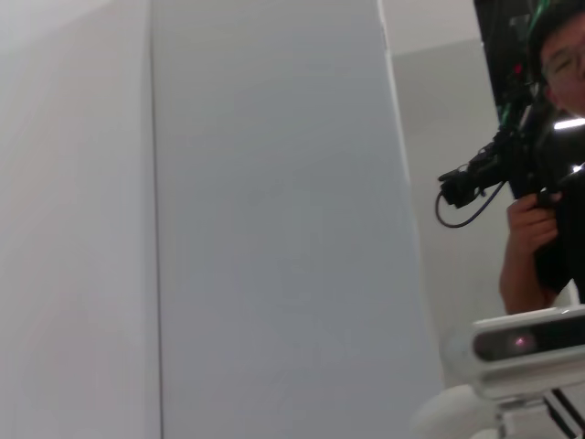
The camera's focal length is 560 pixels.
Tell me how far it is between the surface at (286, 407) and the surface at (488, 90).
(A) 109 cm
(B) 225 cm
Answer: A
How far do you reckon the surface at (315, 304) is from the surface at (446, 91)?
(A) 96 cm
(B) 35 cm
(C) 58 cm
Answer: A
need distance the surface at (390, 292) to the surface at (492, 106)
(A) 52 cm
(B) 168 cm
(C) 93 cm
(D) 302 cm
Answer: C
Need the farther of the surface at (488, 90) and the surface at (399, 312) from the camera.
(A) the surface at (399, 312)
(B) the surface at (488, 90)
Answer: B
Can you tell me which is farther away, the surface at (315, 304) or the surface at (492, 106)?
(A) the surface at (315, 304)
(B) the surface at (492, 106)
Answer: B
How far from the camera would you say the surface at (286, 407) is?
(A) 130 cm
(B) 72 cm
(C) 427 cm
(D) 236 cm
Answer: B
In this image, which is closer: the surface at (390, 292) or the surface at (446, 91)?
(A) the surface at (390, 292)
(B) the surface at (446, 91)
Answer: A
